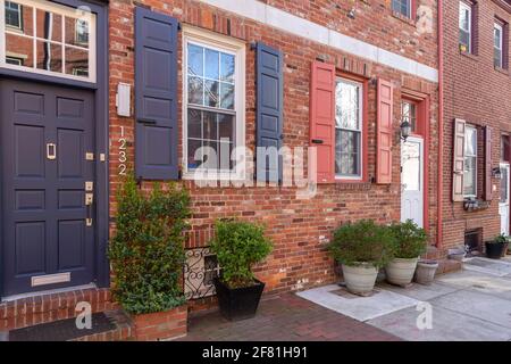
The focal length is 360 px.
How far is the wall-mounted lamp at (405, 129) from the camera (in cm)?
652.9
